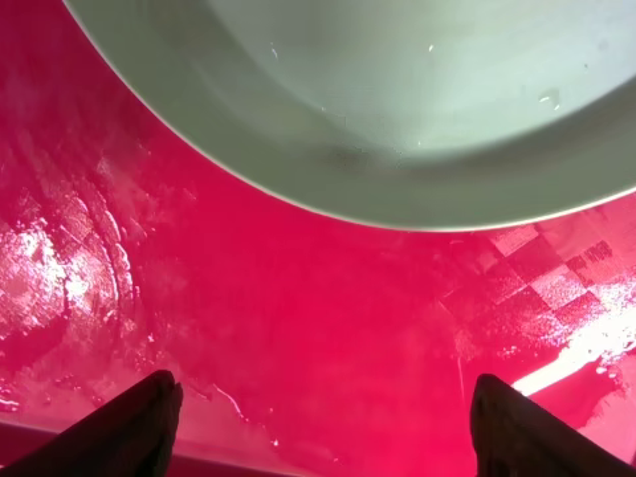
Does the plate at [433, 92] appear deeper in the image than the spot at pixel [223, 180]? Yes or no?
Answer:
no
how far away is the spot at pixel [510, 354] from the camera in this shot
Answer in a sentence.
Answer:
The camera is 5.8 inches from the spot at pixel [510, 354].
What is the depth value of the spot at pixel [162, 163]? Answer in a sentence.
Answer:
The camera is 5.7 inches from the spot at pixel [162, 163].
